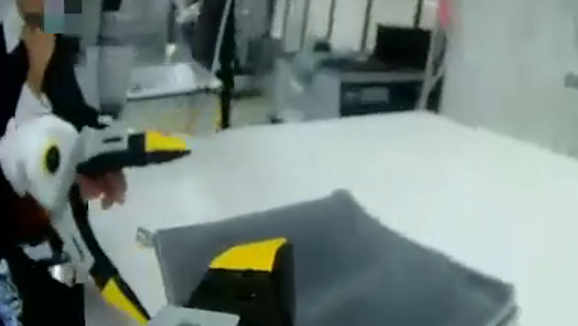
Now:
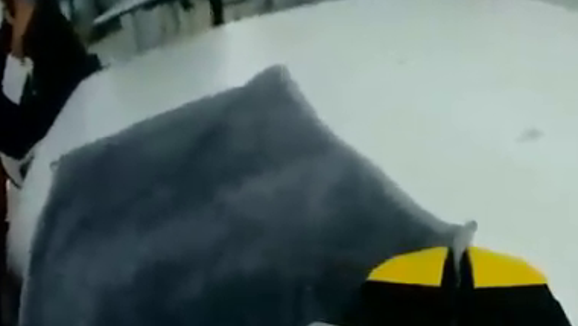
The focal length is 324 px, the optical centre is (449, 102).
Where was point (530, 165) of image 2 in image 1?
[502, 254]
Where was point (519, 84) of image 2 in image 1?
[487, 209]
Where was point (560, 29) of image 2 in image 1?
[507, 163]
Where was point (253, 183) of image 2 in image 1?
[368, 266]
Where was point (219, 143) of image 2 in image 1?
[327, 243]
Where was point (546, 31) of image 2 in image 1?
[497, 165]
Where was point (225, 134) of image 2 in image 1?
[328, 237]
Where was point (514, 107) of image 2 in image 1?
[488, 223]
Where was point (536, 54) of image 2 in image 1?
[493, 185]
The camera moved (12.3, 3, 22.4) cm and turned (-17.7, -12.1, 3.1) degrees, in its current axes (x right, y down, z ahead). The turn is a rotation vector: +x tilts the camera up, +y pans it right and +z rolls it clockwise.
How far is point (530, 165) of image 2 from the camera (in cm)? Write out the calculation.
Match in image 1: (502, 254)
Lens distortion: too large to triangulate
Estimated depth ~ 23.7 cm
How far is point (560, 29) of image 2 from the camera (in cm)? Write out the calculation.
Match in image 1: (507, 163)
Lens distortion: too large to triangulate
Estimated depth ~ 59.6 cm
